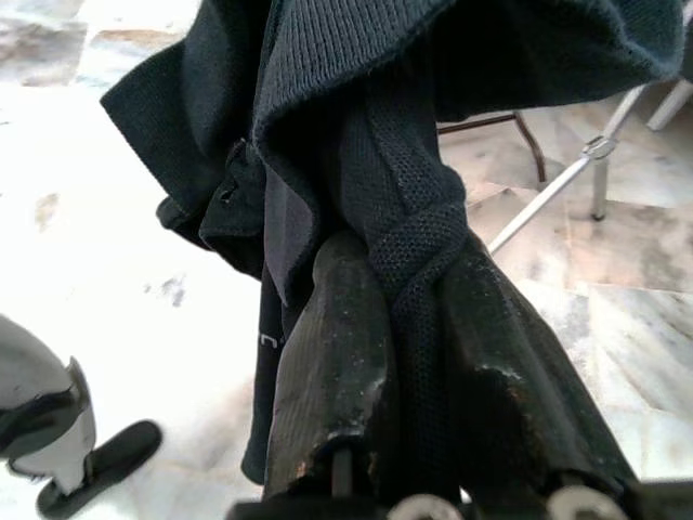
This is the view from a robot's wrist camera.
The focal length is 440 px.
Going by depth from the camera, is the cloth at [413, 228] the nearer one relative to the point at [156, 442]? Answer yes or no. Yes
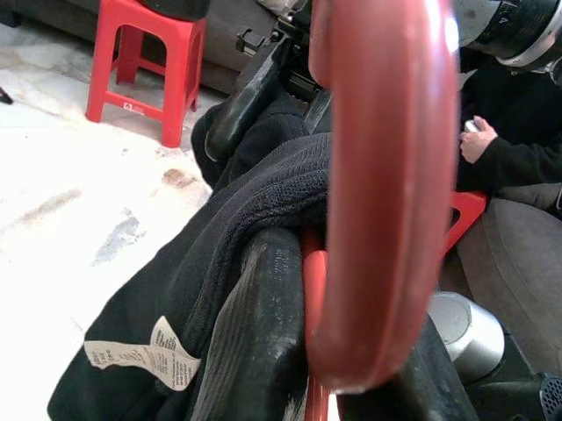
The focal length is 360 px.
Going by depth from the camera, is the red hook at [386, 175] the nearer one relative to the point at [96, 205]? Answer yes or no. Yes
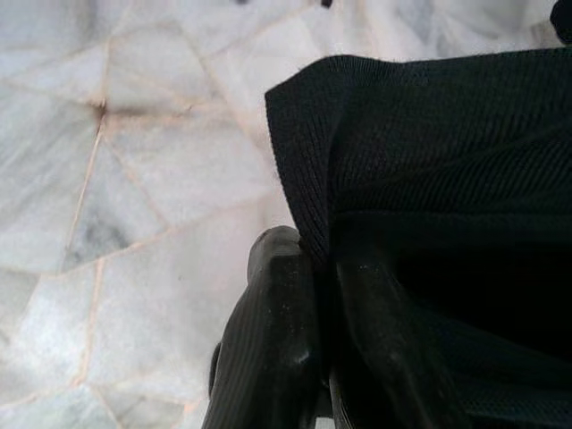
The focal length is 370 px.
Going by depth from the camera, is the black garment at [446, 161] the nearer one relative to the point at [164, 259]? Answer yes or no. Yes
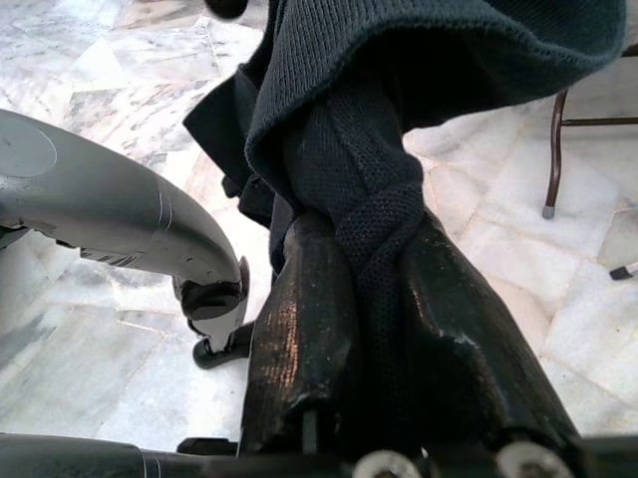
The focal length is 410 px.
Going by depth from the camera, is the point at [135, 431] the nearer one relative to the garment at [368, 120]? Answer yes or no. No
